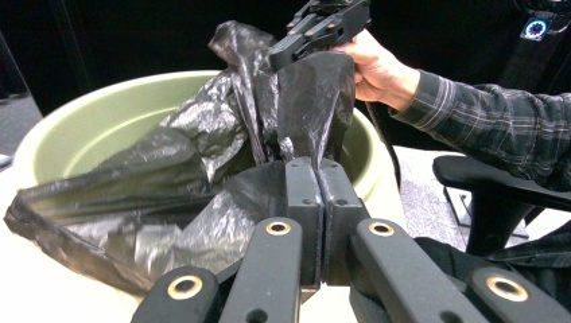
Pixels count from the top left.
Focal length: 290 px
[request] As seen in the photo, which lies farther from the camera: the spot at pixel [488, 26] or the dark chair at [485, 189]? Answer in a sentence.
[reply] The spot at pixel [488, 26] is further away.
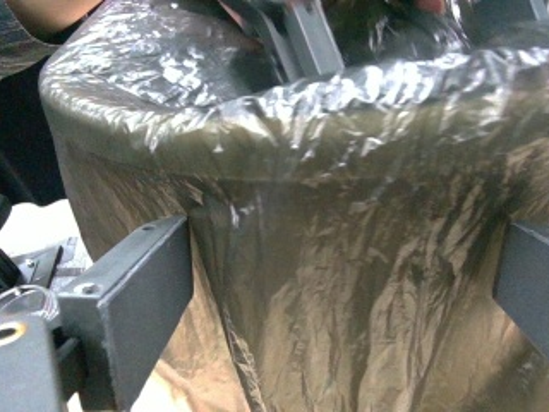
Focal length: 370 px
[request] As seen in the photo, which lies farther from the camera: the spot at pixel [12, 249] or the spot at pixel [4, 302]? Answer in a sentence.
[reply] The spot at pixel [12, 249] is further away.
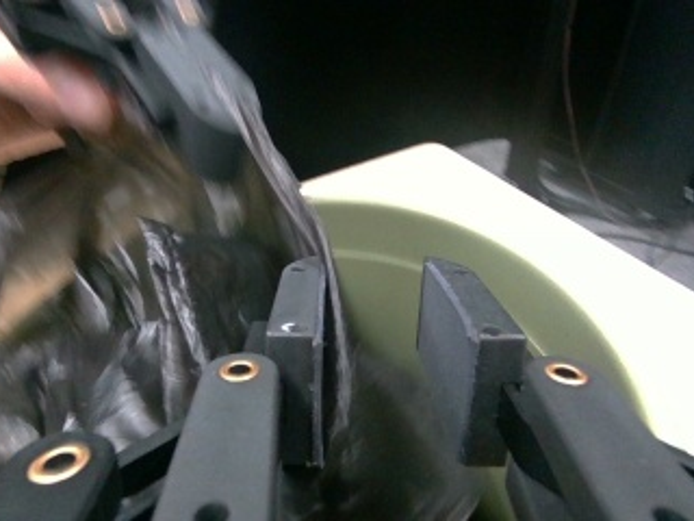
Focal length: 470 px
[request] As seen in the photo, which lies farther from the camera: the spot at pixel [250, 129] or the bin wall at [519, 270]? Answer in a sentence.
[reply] The bin wall at [519, 270] is further away.
